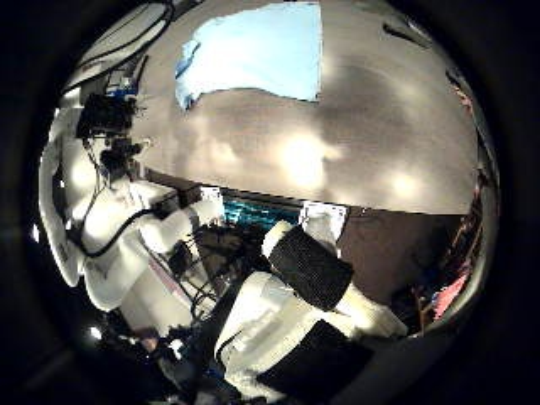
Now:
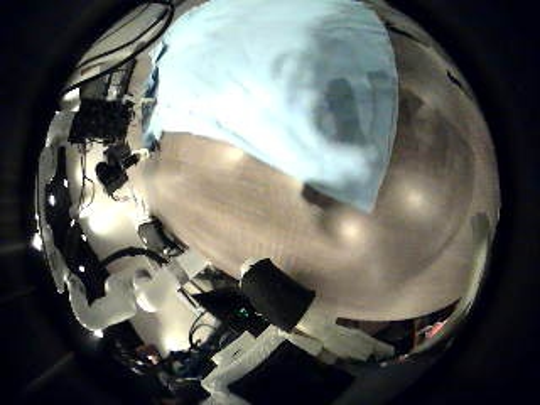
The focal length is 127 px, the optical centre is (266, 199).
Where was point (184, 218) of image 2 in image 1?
[209, 152]
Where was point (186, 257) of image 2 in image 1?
[199, 204]
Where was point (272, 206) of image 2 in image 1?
[277, 113]
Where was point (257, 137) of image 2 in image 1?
[270, 83]
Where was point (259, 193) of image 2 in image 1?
[270, 108]
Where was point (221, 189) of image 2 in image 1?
[248, 113]
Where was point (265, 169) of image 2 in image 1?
[274, 97]
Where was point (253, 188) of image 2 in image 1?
[268, 106]
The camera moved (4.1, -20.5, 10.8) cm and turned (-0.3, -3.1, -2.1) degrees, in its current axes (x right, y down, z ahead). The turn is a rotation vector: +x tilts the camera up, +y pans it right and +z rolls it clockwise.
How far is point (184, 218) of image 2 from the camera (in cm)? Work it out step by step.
Same point in image 1: (209, 152)
Lens distortion: too large to triangulate
Estimated depth ≈ 27.2 cm
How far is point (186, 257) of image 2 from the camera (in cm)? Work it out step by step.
Same point in image 1: (199, 204)
Lens distortion: too large to triangulate
Estimated depth ≈ 39.1 cm
